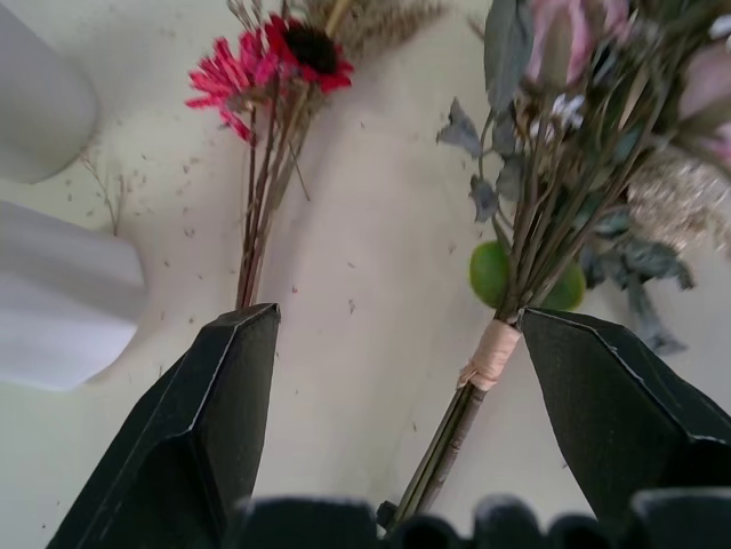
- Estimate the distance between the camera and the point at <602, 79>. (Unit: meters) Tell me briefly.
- The depth at the point at <602, 79> is 0.156 meters.
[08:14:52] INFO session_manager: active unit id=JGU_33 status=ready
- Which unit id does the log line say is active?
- JGU_33
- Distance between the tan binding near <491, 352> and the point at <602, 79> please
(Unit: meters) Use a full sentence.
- As the crow flies, the tan binding near <491, 352> to the point at <602, 79> is 0.104 meters.
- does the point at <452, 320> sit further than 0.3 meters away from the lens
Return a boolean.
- False
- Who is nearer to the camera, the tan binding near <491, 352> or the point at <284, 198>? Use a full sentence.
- Between the tan binding near <491, 352> and the point at <284, 198>, the one closer to the camera is the tan binding near <491, 352>.
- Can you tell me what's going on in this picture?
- Dark gripper jaws reach over a pale surface where bunches of dried-looking flowers lie near some white rounded objects, with something green behind the stems on the right.
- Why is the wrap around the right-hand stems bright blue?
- The wrap around those stems is actually a pale peach color, not blue.
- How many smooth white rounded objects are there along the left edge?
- Two.
